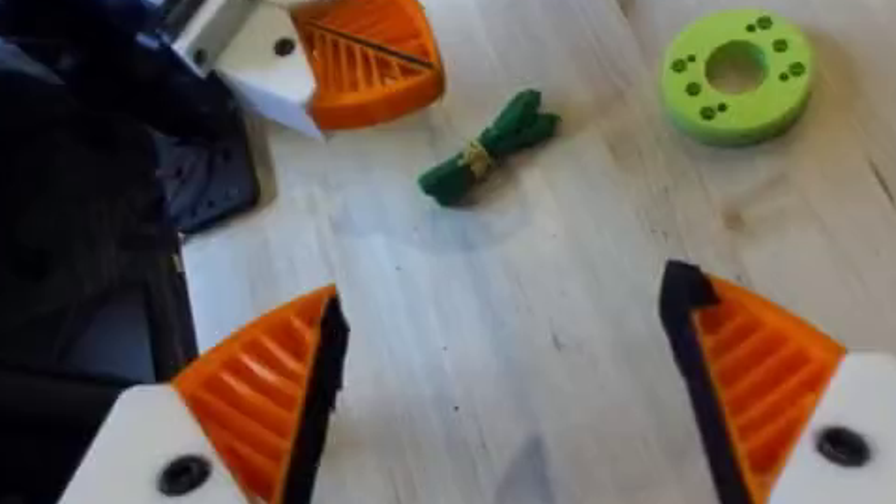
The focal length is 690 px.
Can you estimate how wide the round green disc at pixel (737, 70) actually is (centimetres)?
The real-world width of the round green disc at pixel (737, 70) is close to 9.0 centimetres.
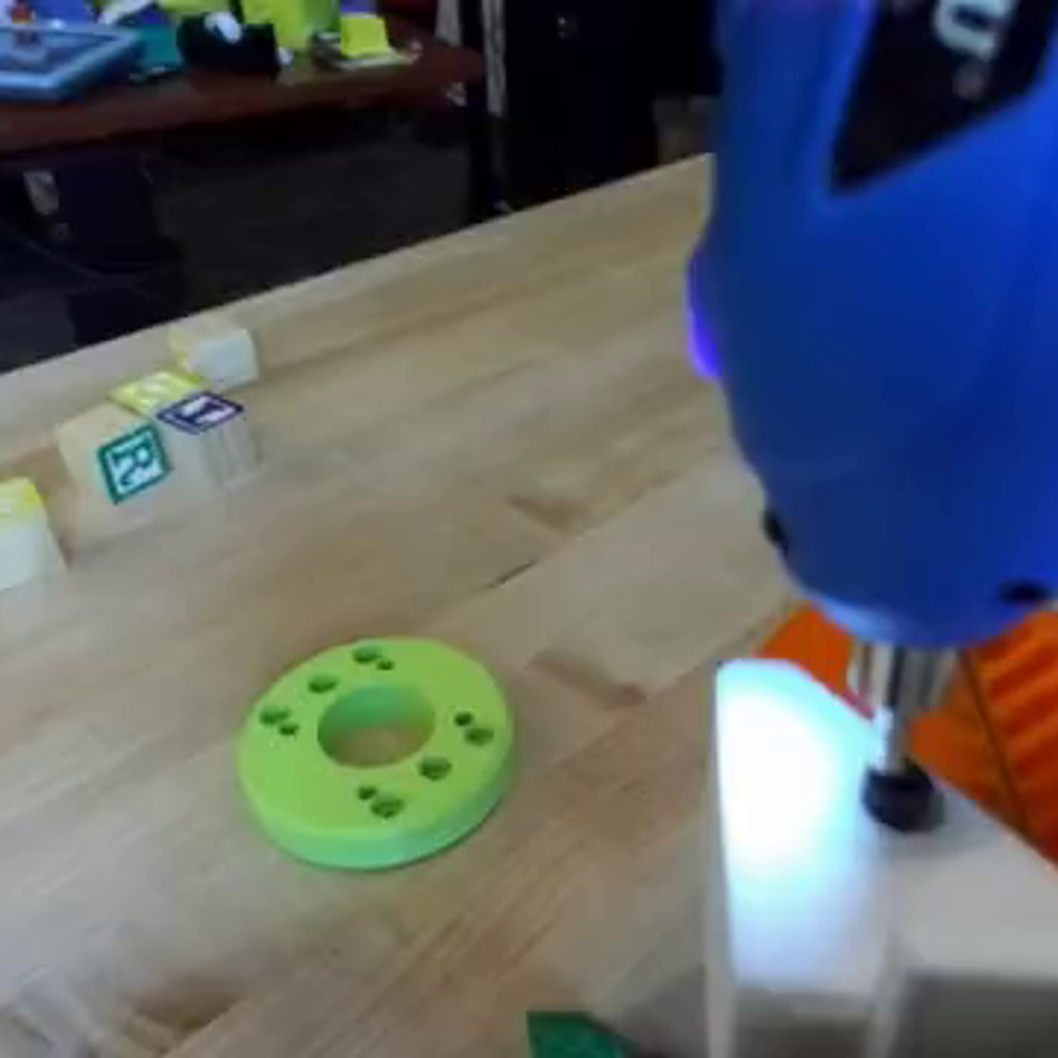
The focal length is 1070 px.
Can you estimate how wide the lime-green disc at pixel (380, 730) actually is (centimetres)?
The real-world width of the lime-green disc at pixel (380, 730) is close to 8.9 centimetres.
